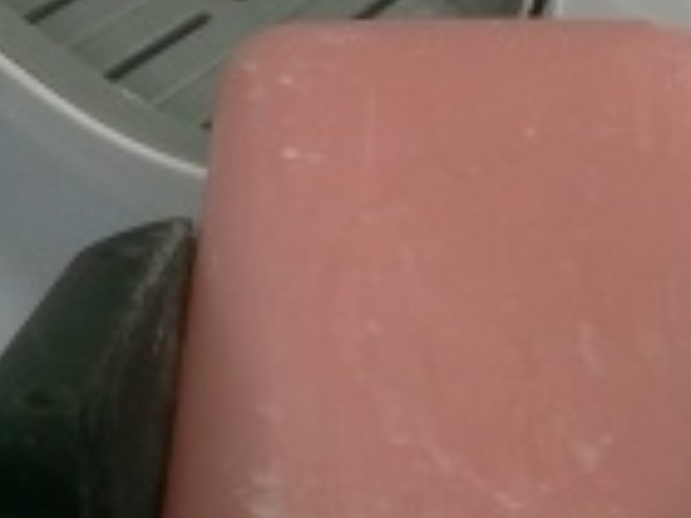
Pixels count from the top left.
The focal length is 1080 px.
Q: How far is the surface at [61, 224] from me, looking through this camera in millimetres? Return JSON.
A: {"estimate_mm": 193}
Q: Between the surface at [229, 2] and the surface at [239, 485], what's closest to the camera? Return JSON.
A: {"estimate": "surface at [239, 485]"}
Q: depth from camera for the surface at [106, 466]
[millimetres] Return JSON.
A: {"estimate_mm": 67}
Q: depth of the surface at [313, 263]
[millimetres] Return JSON.
A: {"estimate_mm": 84}
Q: What distance separates the surface at [594, 254] from the camera in millimetres? Return JSON.
A: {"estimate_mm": 83}
Q: Find the depth of the surface at [387, 431]. [millimetres] Return JSON.
A: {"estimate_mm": 76}
